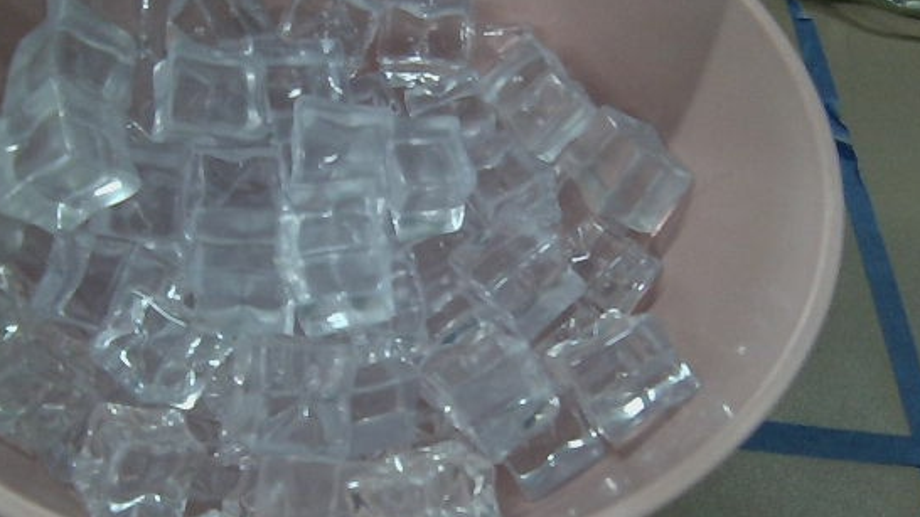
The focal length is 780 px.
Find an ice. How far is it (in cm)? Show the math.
Position in the image: (56, 162)
Edge pixels: (23, 104), (88, 216)
Size in pixels = √((88 − 23)² + (216 − 104)²) = 129 px
True size ≈ 2.8 cm
Depth = focal length × true size / size in pixels = 780 × 2.8 / 129 = 16.9 cm
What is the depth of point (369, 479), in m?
0.16
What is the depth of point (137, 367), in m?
0.16
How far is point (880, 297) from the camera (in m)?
0.26
